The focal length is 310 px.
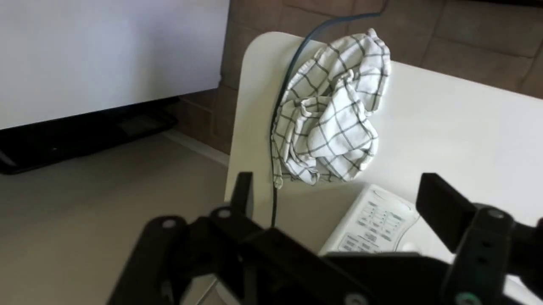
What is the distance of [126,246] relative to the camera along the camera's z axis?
44.76 inches

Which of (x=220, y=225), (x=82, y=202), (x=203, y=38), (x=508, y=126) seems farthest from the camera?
(x=203, y=38)

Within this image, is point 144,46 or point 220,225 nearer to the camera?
point 220,225

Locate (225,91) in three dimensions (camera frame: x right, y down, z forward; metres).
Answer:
(-0.260, -0.333, 1.668)

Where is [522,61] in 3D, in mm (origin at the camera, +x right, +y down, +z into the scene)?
(818, -303, 1021)

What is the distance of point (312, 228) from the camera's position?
71.6 centimetres

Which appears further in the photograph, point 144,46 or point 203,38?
point 203,38

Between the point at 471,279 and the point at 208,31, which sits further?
the point at 208,31

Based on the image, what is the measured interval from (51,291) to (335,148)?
969mm

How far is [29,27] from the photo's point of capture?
2.733 feet

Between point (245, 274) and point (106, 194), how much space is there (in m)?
1.456

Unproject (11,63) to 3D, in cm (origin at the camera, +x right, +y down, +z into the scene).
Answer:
(-69.7, -24.0, 83.0)

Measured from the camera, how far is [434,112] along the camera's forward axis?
0.506 meters

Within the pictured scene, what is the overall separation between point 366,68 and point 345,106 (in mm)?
72

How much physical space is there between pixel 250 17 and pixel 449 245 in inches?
58.59

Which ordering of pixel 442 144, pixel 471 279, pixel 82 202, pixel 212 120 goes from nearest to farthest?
pixel 471 279 < pixel 442 144 < pixel 82 202 < pixel 212 120

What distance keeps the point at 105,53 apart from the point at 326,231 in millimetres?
909

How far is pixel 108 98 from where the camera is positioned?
1.107m

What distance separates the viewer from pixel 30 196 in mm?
1258

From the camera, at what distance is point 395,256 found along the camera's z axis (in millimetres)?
98

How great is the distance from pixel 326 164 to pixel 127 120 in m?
1.613

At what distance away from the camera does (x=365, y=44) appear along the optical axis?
0.527m

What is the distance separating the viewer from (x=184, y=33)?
129.1 cm
